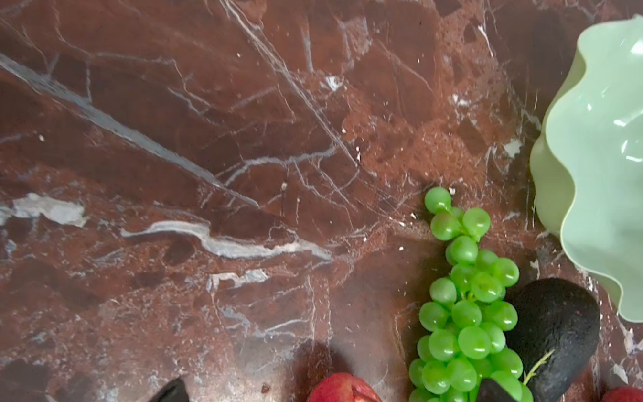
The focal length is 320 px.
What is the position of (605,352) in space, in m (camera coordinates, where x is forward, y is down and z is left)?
(0.301, 0.139, -0.280)

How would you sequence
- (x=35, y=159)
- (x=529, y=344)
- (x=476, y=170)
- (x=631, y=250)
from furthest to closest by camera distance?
(x=631, y=250) > (x=476, y=170) > (x=529, y=344) > (x=35, y=159)

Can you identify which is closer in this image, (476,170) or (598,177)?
(476,170)

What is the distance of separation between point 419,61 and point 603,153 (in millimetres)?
218

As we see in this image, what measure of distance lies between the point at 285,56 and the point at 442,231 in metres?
0.16

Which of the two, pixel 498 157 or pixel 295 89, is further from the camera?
pixel 498 157

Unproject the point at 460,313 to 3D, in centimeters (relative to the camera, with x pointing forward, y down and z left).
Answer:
(20.8, 7.0, -9.3)

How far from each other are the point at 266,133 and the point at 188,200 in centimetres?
6.3

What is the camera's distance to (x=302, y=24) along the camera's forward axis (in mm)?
231

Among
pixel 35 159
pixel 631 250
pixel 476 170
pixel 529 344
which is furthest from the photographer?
pixel 631 250

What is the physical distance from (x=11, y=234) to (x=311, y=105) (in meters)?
0.18

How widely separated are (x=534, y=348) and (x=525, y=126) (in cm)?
17.9

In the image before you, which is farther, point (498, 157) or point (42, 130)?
point (498, 157)

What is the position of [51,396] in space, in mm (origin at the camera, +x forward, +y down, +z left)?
(169, 96, 141)

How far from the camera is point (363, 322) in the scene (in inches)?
8.88

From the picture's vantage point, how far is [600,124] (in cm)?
30.9

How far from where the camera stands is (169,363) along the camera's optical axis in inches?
7.34

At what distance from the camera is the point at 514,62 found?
0.956ft

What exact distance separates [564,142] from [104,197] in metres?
0.37

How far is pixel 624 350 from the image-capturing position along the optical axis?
310 millimetres

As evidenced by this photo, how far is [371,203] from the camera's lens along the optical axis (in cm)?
23.6

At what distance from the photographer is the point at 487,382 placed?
0.09 metres

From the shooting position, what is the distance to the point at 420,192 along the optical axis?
249 millimetres
